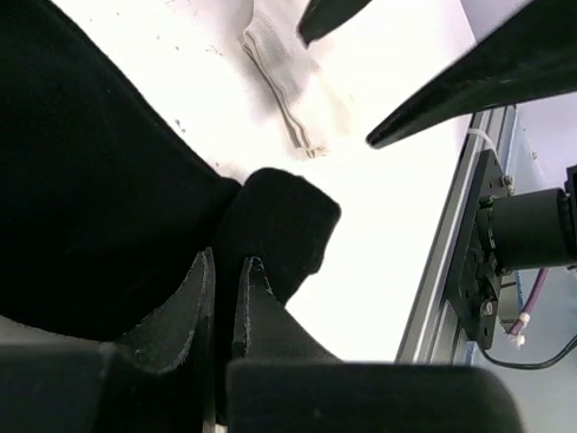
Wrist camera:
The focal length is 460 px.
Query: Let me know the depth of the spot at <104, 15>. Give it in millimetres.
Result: approximately 157 mm
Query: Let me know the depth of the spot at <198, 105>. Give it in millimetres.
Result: approximately 185 mm
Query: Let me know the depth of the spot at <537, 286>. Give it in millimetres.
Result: approximately 500 mm
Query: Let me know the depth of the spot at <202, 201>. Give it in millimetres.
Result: approximately 159 mm
